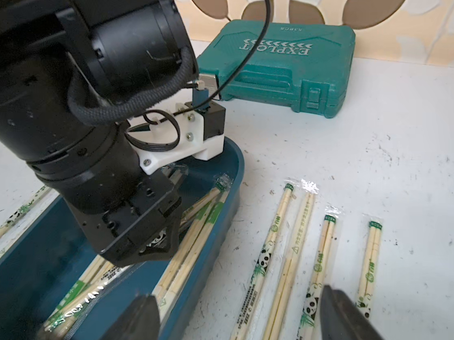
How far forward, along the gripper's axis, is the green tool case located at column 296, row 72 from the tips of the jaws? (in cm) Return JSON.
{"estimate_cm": 35.0}
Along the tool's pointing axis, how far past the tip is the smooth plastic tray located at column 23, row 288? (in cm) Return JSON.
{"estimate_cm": 10.9}
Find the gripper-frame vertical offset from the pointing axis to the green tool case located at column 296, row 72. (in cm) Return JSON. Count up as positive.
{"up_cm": 1.2}
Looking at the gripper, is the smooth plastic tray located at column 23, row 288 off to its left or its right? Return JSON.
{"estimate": "left"}
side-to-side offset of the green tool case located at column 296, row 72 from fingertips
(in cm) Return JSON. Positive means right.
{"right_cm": 9.0}
